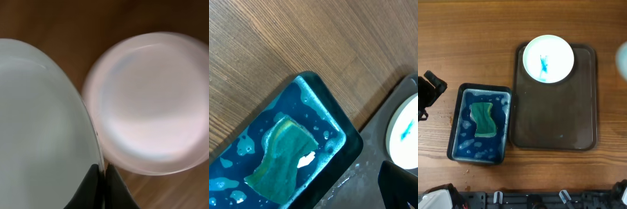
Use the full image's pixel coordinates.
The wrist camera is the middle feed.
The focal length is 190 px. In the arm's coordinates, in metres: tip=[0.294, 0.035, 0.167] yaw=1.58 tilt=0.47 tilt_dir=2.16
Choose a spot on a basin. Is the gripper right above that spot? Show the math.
Basin: pixel (314, 92)
Going straight down, the gripper lands at: (233, 103)
Gap right in the picture: about 0.124 m
Gap up in the picture: about 0.010 m
Picture right, in the arm's axes = (cos(yaw), sin(yaw)) = (cos(1.58), sin(1.58)) = (-0.009, 1.000)
Picture up, in the arm's axes = (-sin(yaw), cos(yaw)) = (-1.000, -0.009)
Move = gap right * picture right + gap up * picture up = 0.124 * (-0.009, 1.000) + 0.010 * (-1.000, -0.009) = (-0.011, 0.124) m
Target = tip + move = (0.294, 0.035) + (-0.011, 0.124) = (0.283, 0.159) m
Distance to move = sqrt((-0.011)^2 + 0.124^2) = 0.124 m
Lined up (within 0.02 m)? 0.124 >= 0.02, so no
